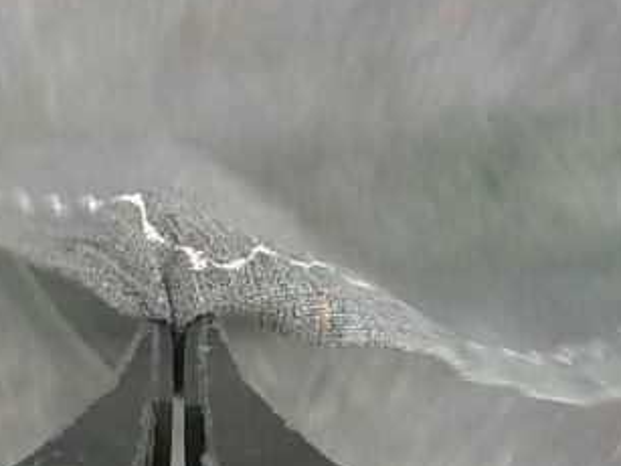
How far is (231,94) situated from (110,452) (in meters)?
0.566

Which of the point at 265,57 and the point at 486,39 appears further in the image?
the point at 486,39

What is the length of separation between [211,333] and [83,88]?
490mm

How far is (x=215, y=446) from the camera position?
86 mm

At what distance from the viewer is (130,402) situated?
0.099 metres

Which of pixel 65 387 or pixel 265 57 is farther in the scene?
pixel 265 57

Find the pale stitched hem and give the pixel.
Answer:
[142,211]

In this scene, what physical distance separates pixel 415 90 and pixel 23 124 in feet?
1.111

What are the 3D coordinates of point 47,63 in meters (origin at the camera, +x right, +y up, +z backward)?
(-0.198, 0.128, -0.578)

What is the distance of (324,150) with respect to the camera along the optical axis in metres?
0.631

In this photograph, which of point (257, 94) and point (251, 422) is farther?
point (257, 94)

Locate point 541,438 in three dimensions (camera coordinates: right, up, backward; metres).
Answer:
(0.164, -0.149, -0.601)

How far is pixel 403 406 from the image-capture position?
22.38 inches

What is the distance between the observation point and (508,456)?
58.3cm

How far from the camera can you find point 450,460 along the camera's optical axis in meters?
0.563

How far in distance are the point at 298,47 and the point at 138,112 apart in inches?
6.37

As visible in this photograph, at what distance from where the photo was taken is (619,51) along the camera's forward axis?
0.837m

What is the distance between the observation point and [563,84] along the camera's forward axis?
2.574ft
